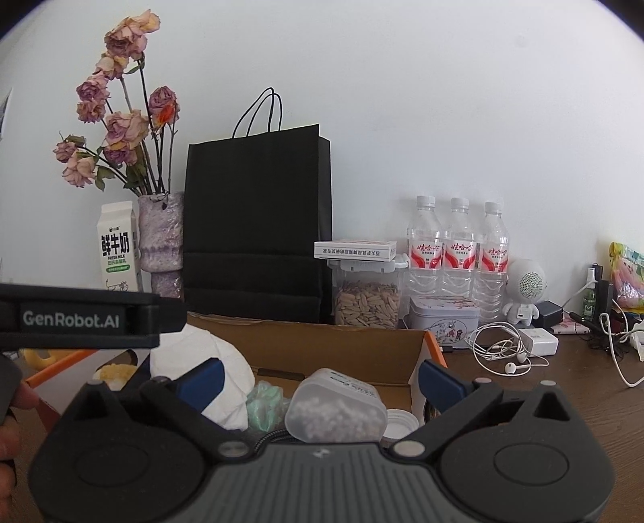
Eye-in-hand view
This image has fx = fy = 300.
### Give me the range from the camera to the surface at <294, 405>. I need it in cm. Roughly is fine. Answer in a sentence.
Looking through the camera, the surface at <294, 405> is about 19 centimetres away.

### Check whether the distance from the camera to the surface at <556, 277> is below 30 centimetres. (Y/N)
N

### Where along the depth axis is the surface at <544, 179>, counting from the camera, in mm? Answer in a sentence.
Looking through the camera, the surface at <544, 179> is about 439 millimetres away.

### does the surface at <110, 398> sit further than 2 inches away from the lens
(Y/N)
Y

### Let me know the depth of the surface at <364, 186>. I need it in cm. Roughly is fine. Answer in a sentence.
The distance between the lens and the surface at <364, 186> is 52 centimetres.

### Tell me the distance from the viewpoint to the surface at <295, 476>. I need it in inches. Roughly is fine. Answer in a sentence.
From the lens, the surface at <295, 476> is about 2 inches away.

